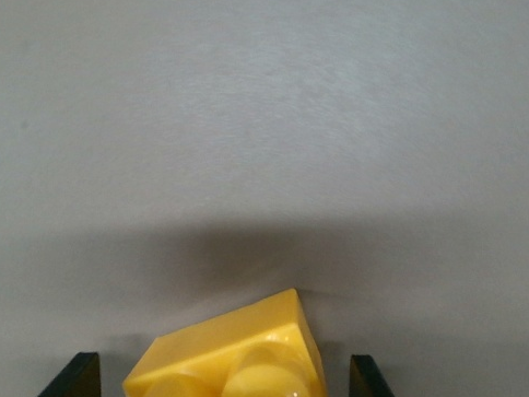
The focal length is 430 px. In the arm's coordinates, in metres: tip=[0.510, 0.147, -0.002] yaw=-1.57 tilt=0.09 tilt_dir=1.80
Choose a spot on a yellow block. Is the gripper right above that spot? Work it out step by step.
Yellow block: pixel (228, 388)
Where the gripper would land: (227, 362)
Offset right in the image ≈ 0.007 m
Offset up in the image ≈ 0.014 m (measured parallel to the ground, though from here the point appears below the landing spot)
Image right, in the arm's axes = (cos(yaw), sin(yaw)) = (cos(-1.57), sin(-1.57)) = (0.001, -1.000)
Image up, in the arm's axes = (-sin(yaw), cos(yaw)) = (1.000, 0.001)
Move = offset right × image right + offset up × image up = 0.007 × (0.001, -1.000) + 0.014 × (1.000, 0.001) = (0.014, -0.007) m
Goal = tip + move = (0.510, 0.147) + (0.014, -0.007) = (0.524, 0.140) m
Length of the move = √(0.014² + (-0.007)²) = 0.016 m
Lined up (within 0.02 m)? 0.016 < 0.02, so yes
